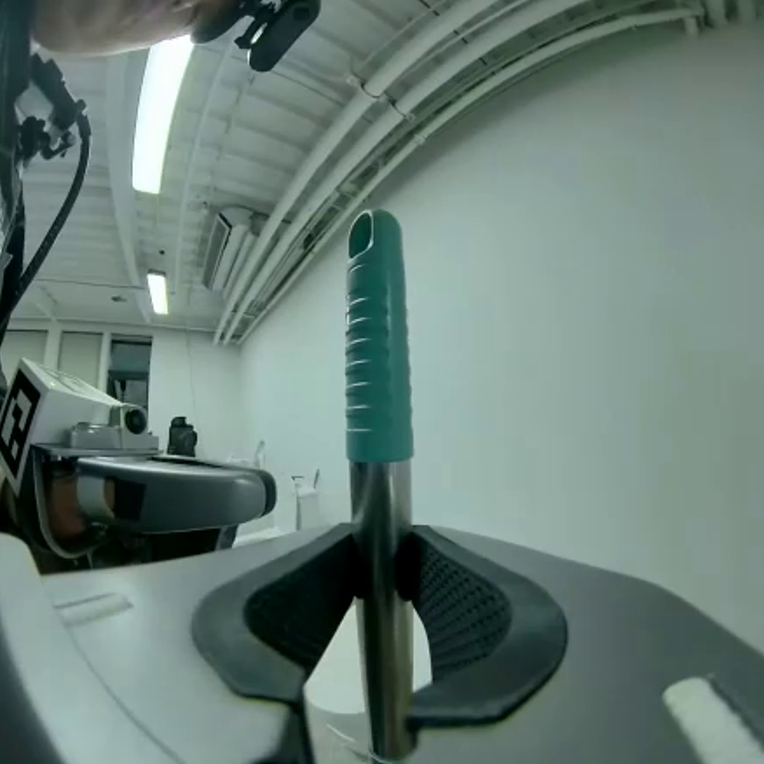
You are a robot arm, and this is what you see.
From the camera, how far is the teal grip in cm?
9.6cm.
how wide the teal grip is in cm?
2.3cm.
